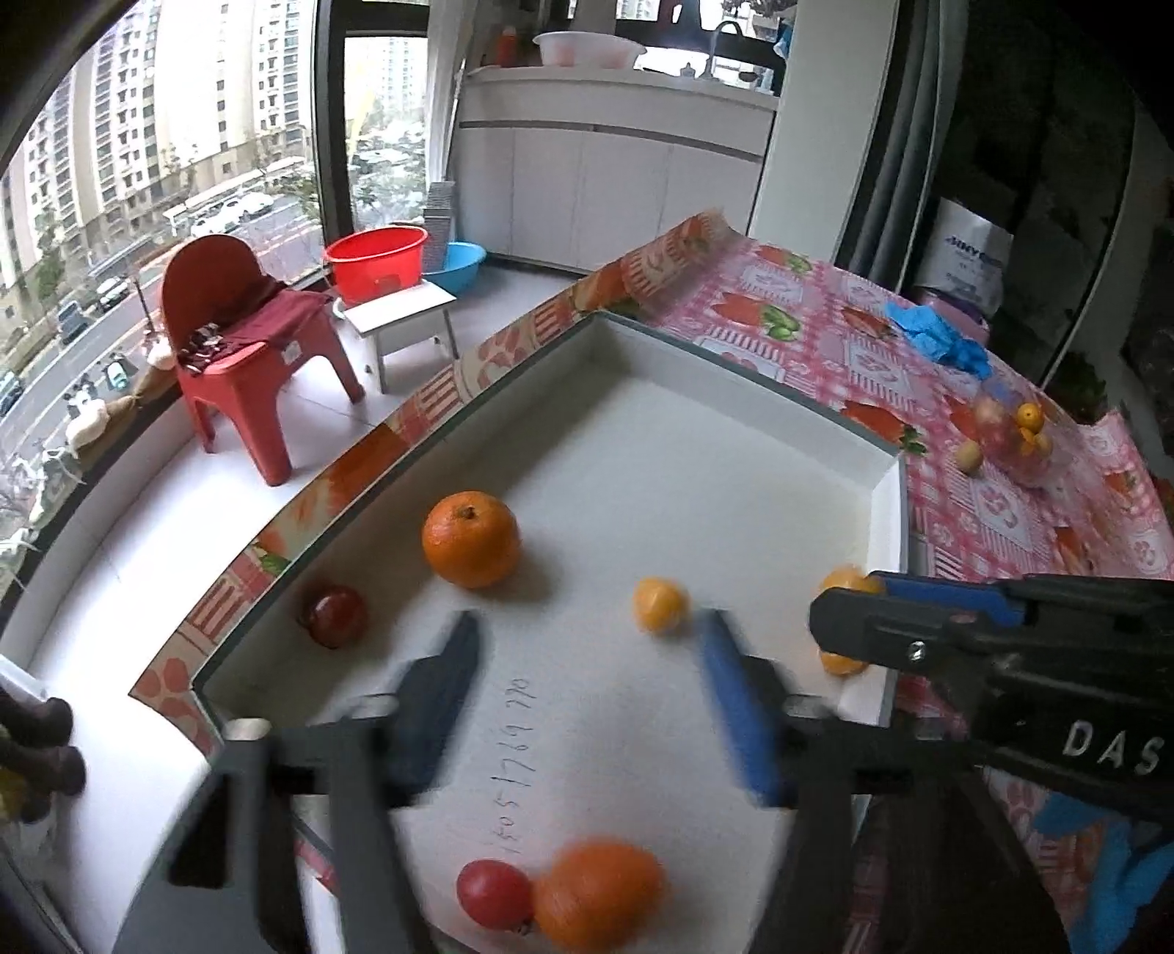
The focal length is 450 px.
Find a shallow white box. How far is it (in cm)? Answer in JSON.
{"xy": [892, 514], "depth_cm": 20.0}
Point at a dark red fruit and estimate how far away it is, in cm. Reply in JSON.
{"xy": [336, 615], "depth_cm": 14.2}
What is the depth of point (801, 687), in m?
0.162
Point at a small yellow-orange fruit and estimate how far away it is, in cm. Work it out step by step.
Pixel: (661, 604)
Opposite edges: (632, 607), (690, 607)
Apparent size = 690 - 632 = 58 px
Physical size: about 2.3 cm
Depth = focal length * physical size / apparent size = 450 * 2.3 / 58 = 17.8 cm
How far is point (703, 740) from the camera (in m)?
0.147
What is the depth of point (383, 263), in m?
1.101
